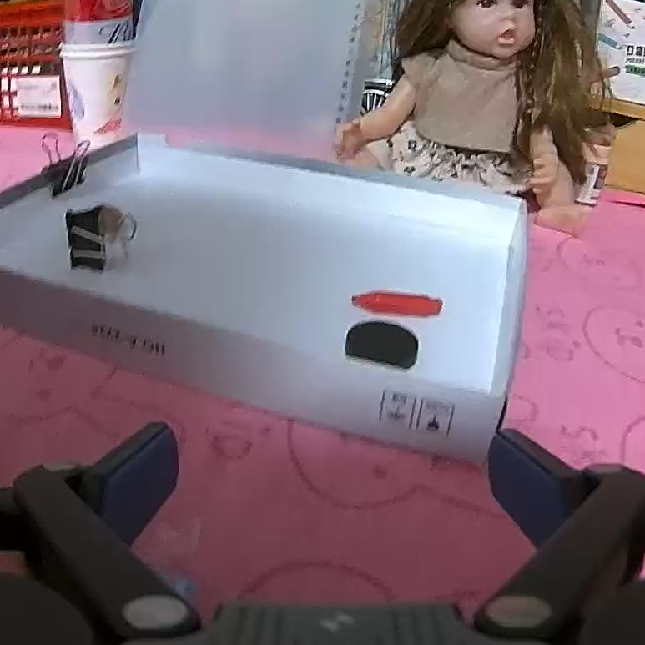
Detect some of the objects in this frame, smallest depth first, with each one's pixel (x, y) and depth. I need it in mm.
black oval object: [377, 342], 283 mm
red plastic object: [391, 304], 314 mm
black binder clip: [94, 234], 320 mm
black binder clip: [62, 174], 386 mm
white paper cup: [96, 76], 518 mm

